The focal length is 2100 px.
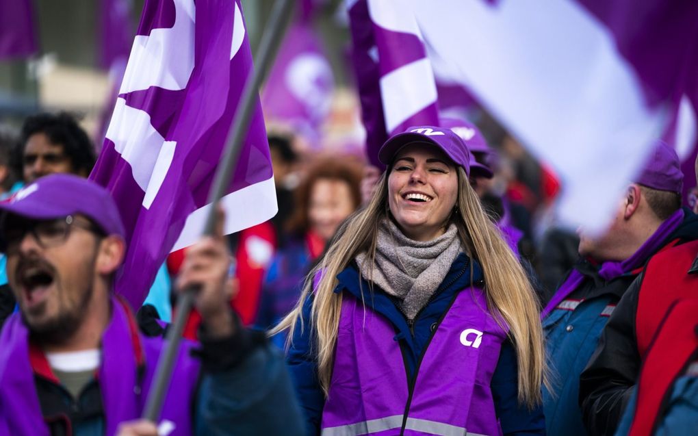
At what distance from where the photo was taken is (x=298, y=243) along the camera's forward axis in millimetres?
15328

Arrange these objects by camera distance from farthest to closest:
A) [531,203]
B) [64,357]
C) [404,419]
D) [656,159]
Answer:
[531,203], [656,159], [404,419], [64,357]

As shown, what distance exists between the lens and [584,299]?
8.84 metres

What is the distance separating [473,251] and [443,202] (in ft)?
0.72

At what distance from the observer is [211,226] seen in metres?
5.17

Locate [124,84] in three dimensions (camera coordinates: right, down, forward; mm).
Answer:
(-889, -529, 8312)

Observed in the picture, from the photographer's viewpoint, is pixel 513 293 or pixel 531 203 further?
pixel 531 203

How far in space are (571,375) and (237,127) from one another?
11.5 feet

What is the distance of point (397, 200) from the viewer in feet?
26.2

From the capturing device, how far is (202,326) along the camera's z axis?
5.38 metres

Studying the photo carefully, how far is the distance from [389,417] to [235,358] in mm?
1923

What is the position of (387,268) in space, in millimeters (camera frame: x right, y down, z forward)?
(141, 185, 7672)

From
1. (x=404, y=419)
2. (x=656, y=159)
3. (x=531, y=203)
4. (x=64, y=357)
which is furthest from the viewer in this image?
(x=531, y=203)

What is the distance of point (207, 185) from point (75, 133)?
10.8ft

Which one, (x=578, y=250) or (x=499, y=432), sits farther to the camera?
(x=578, y=250)

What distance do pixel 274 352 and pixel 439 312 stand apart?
2.05 meters

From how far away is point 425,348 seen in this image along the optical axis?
732cm

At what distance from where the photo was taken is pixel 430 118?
10.4 m

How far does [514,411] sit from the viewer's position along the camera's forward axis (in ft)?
24.0

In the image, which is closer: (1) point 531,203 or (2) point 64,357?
(2) point 64,357

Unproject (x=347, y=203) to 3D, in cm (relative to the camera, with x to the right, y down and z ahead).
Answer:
(-1, -11, 1552)

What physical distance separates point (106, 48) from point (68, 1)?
18.9m

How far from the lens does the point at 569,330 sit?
8687 mm
